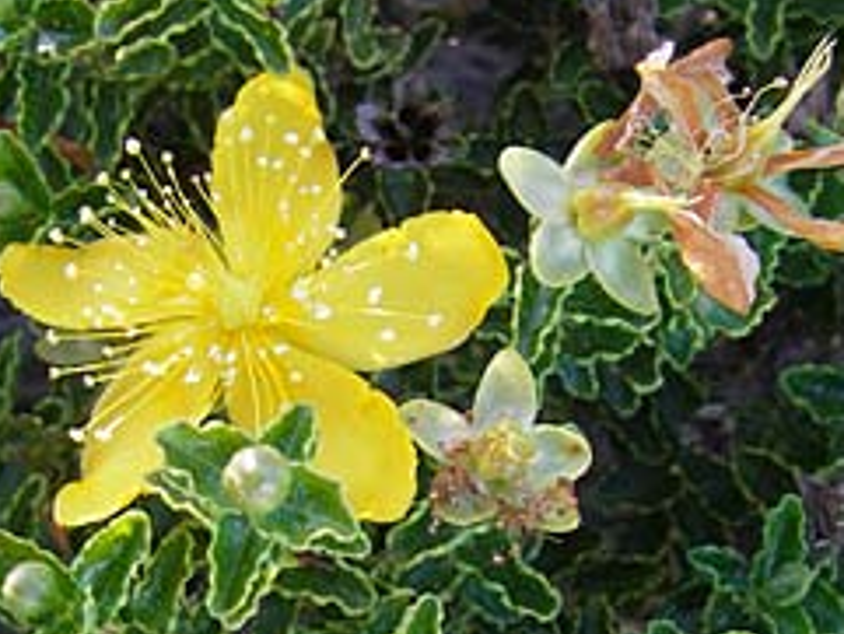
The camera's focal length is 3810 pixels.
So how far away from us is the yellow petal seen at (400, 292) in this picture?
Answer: Roughly 281 mm
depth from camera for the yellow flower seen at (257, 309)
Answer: Roughly 287 mm
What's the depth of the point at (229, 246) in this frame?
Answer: Roughly 291 mm
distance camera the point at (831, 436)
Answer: Roughly 305 mm
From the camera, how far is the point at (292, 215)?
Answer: Roughly 288 mm
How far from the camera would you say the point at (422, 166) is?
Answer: Roughly 303 mm
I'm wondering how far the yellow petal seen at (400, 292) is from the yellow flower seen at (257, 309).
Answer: Roughly 12 mm
